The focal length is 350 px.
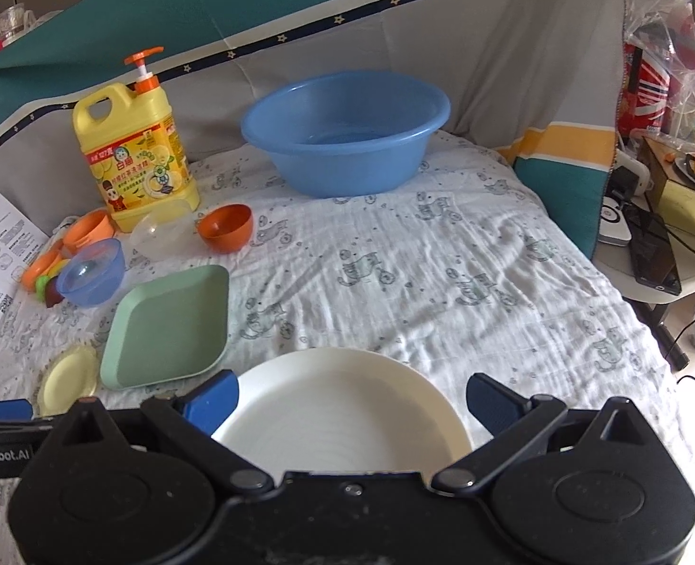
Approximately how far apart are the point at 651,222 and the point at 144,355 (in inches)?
27.10

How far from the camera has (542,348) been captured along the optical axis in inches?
9.67

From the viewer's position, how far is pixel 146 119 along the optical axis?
372mm

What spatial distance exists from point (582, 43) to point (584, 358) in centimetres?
43.6

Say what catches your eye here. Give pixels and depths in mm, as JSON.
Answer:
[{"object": "white plate", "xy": [342, 404], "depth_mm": 236}]

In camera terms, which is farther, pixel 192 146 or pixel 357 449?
pixel 192 146

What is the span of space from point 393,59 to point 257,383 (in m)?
0.513

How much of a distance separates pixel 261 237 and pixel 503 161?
0.408m

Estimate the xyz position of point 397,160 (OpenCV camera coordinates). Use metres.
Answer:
(0.057, -0.140, 0.387)

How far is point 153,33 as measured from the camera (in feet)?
1.353

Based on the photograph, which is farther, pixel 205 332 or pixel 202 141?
pixel 202 141

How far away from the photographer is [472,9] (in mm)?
395

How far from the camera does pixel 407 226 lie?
1.247 ft

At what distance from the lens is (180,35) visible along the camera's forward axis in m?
0.425

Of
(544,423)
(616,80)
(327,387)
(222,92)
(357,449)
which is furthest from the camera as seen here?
(222,92)

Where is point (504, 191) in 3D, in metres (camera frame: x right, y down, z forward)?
(0.202, -0.119, 0.415)

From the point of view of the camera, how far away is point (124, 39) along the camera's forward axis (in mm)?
410

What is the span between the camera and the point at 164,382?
273 mm
